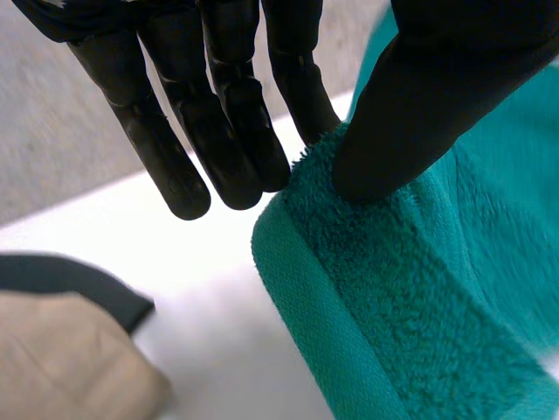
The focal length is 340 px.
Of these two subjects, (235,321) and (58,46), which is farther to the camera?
(58,46)

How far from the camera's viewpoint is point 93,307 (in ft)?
0.712

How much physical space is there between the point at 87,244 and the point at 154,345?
0.229m

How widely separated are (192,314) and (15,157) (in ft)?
1.520

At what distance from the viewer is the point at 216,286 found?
28.5 centimetres

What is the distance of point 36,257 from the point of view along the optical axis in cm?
30.0

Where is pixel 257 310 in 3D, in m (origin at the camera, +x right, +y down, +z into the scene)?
(-0.017, 0.072, 0.254)

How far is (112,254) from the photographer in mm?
374

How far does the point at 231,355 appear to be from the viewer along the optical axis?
22.2 centimetres

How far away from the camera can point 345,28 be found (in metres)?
0.735

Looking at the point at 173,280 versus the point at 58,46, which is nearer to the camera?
the point at 173,280

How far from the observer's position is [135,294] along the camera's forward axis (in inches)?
10.69

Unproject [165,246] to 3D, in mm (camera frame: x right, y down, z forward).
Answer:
(-121, 35, 360)

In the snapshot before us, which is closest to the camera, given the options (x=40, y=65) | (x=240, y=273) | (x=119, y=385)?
(x=119, y=385)

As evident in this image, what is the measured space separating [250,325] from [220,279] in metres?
0.063

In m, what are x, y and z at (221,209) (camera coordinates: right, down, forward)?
(-0.069, -0.004, 0.403)

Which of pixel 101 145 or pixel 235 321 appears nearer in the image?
pixel 235 321

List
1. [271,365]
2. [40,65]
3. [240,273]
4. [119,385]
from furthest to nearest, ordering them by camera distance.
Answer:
1. [40,65]
2. [240,273]
3. [271,365]
4. [119,385]

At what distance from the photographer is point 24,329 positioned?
0.608 feet

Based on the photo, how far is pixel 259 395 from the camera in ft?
0.646

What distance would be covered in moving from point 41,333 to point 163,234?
0.668 feet

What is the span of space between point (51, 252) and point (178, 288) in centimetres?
22.8

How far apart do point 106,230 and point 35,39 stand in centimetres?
31.0
